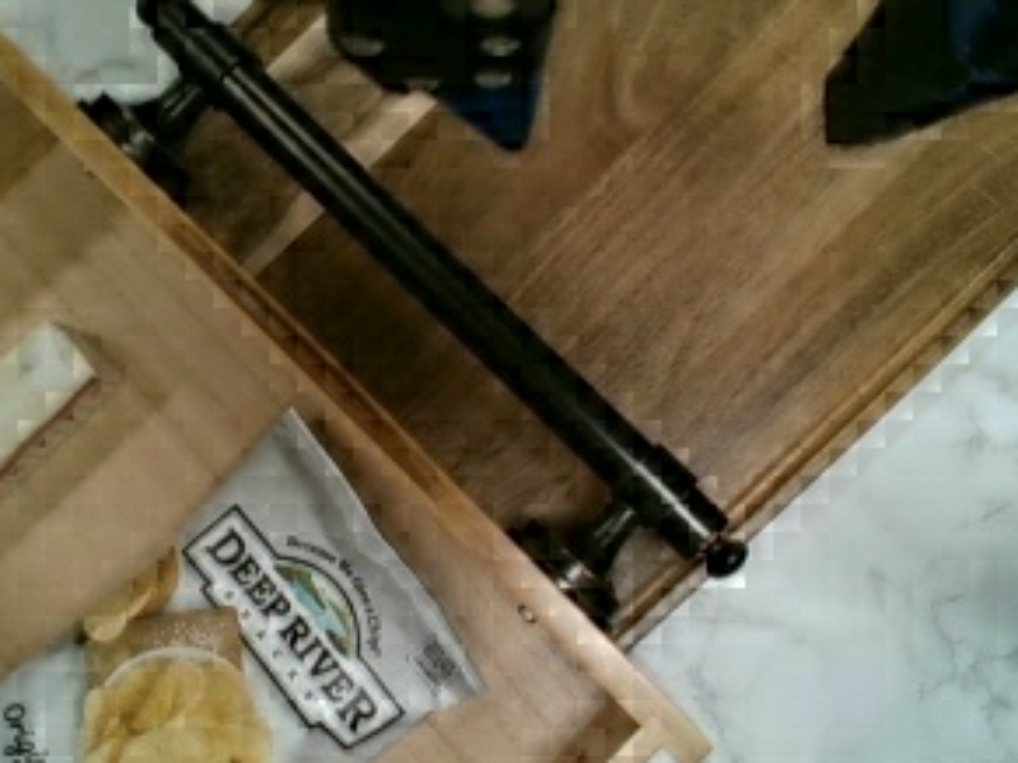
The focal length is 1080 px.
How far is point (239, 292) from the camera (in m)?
0.375
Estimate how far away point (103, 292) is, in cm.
45.1
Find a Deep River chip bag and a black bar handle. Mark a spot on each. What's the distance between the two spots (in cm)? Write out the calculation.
Deep River chip bag: at (236, 673), depth ≈ 39.6 cm
Black bar handle: at (446, 299), depth ≈ 38.3 cm
Difference across the image ≈ 15.6 cm
Depth difference = 39.6 − 38.3 = 1.3 cm
Straight-line distance = √(difference across the image² + depth difference²) = √(15.6² + 1.3²) = 15.7 cm
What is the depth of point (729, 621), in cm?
44.7
